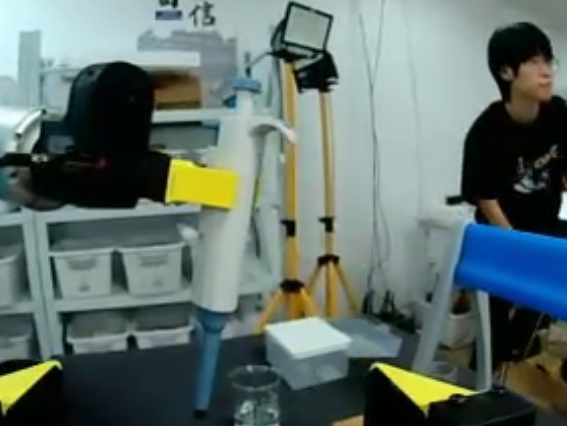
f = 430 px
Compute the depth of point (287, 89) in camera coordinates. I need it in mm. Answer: About 1925 mm.
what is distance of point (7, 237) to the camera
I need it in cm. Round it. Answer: About 182 cm.
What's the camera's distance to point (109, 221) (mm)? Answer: About 2089 mm.
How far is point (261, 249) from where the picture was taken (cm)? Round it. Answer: About 249 cm.
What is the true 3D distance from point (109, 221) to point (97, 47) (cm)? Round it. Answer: About 102 cm.
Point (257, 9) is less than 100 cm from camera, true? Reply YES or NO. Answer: NO.
